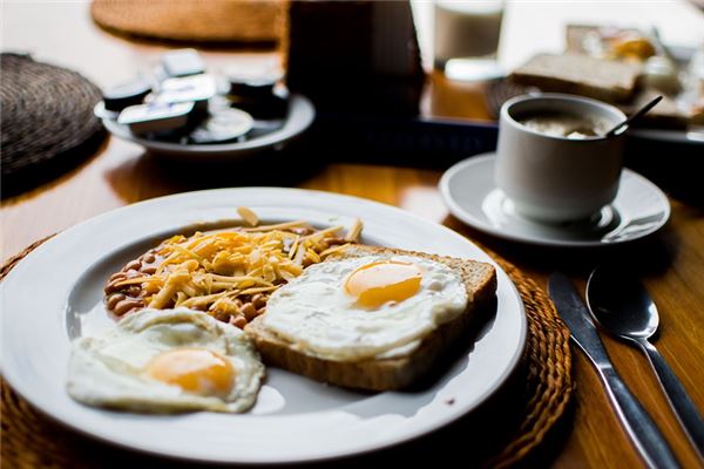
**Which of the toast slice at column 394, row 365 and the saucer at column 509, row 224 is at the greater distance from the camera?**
I think the saucer.

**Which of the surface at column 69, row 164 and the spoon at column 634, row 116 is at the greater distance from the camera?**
I think the surface at column 69, row 164.

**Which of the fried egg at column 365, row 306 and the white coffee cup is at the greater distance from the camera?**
I think the white coffee cup.

